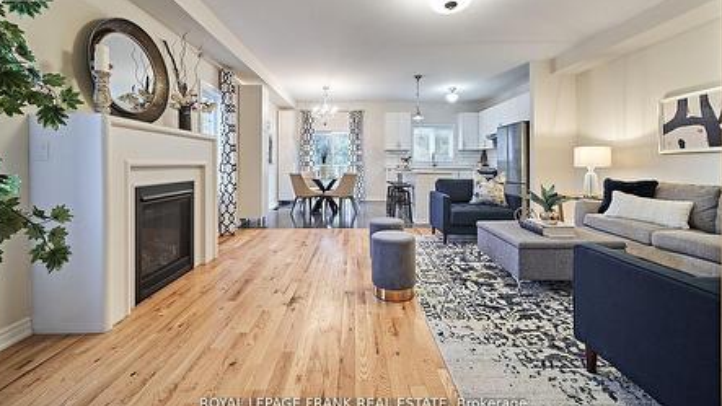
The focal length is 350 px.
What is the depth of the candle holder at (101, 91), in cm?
253.5
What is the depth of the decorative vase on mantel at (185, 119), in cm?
381.6
